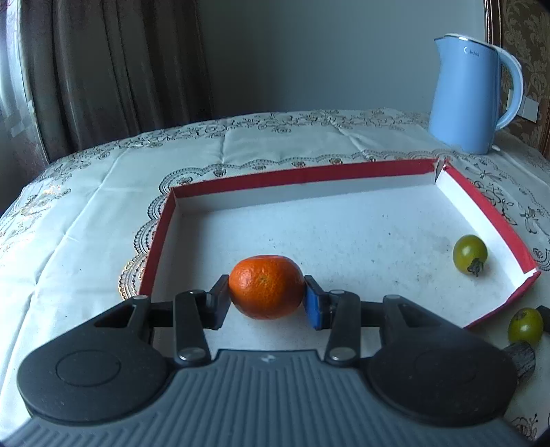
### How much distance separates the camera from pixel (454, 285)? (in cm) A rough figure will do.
17 cm

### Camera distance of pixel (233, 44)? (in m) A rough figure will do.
0.95 m

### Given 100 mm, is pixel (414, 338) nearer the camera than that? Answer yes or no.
yes

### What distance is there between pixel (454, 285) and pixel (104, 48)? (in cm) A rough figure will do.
95 cm

